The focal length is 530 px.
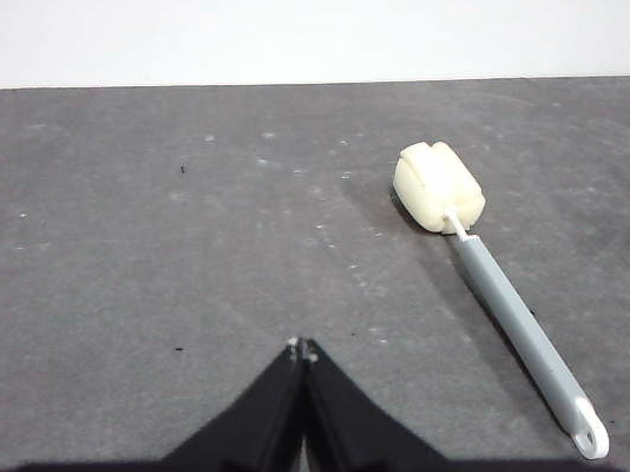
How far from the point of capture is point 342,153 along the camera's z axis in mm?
553

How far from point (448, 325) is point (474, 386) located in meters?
0.050

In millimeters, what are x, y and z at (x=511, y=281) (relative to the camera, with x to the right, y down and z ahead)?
(135, 31, 372)

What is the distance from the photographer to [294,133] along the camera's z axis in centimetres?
59.7

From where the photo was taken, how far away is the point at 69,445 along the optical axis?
0.790 feet

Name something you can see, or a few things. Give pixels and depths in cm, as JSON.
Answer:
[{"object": "cup brush", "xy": [496, 287], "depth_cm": 32.7}]

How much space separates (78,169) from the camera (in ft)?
1.622

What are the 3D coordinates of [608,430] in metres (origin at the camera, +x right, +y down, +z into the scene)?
(0.143, 0.095, 0.263)

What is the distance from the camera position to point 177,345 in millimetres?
300

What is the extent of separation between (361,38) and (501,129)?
0.240 meters

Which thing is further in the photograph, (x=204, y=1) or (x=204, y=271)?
(x=204, y=1)

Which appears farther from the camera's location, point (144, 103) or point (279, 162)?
point (144, 103)

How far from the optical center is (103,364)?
0.285 m

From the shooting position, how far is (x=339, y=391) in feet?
0.331

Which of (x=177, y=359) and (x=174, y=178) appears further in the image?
(x=174, y=178)

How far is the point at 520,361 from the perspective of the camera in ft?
0.990

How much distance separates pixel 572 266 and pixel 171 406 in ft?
0.965

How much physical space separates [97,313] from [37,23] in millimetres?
503
